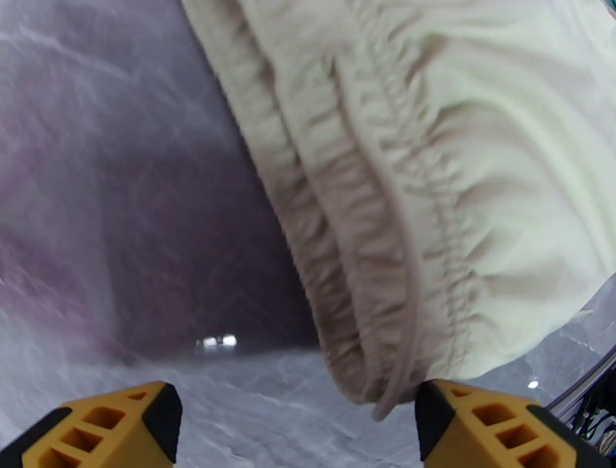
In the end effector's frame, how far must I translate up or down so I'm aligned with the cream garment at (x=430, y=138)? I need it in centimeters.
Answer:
7.0 centimeters up
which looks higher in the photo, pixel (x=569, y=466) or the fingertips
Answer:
the fingertips
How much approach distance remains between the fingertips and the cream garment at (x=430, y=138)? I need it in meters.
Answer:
0.042 meters
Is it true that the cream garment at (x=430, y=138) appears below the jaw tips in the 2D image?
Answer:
no
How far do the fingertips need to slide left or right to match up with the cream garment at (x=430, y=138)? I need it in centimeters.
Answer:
4.1 centimeters to the right
